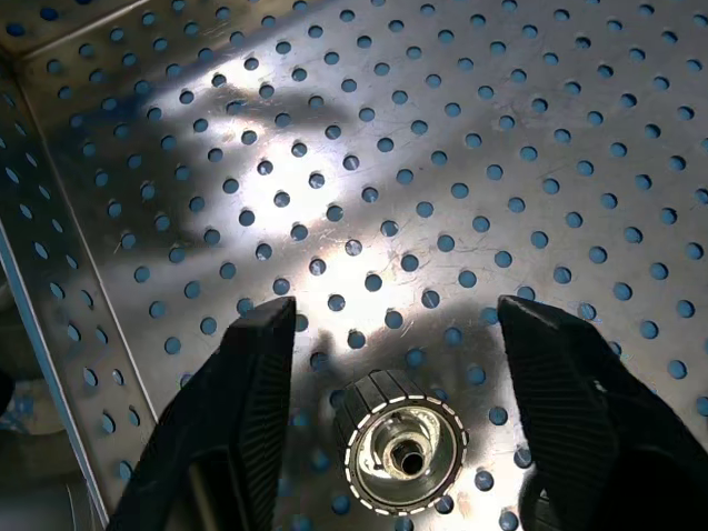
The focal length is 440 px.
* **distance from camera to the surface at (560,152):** 0.17 m
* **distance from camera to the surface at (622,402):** 0.07 m
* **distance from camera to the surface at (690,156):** 0.17 m
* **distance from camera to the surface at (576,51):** 0.18 m
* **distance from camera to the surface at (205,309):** 0.16 m
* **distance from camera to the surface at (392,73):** 0.18 m
